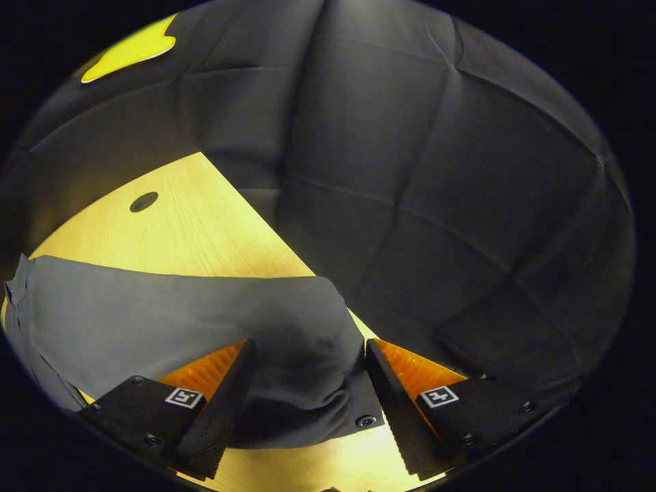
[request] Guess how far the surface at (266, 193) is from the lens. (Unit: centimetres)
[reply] 51 cm.
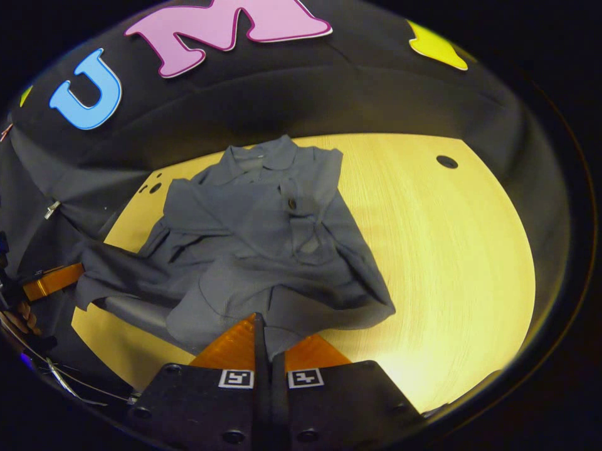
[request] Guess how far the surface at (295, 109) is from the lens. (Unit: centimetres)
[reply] 41 cm.
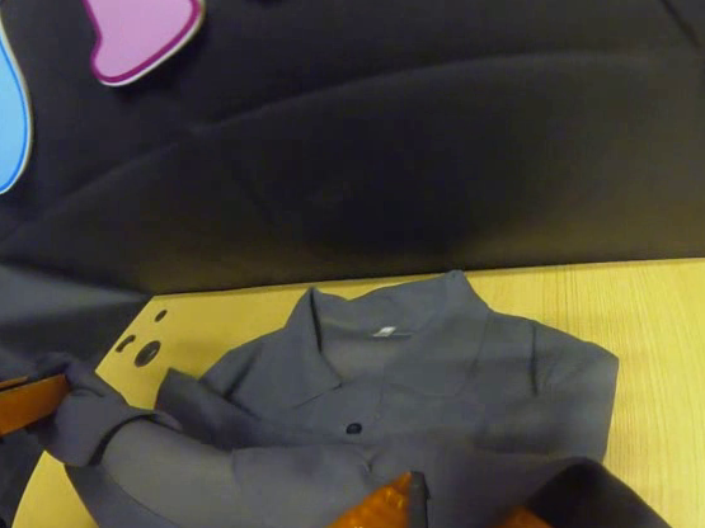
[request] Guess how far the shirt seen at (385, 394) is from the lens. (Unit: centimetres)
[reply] 32 cm.
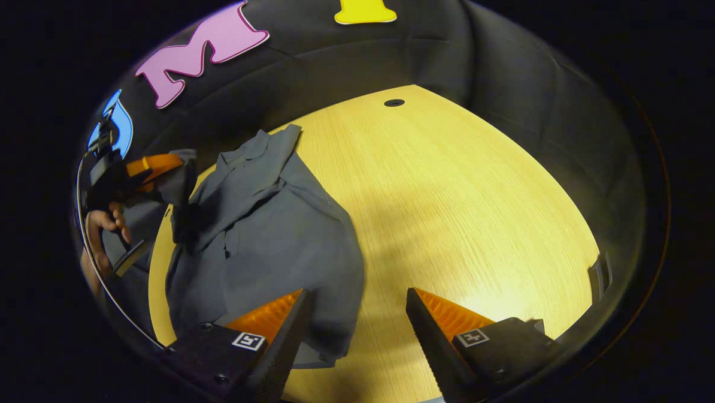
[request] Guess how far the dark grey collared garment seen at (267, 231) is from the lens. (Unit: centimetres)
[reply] 27 cm.
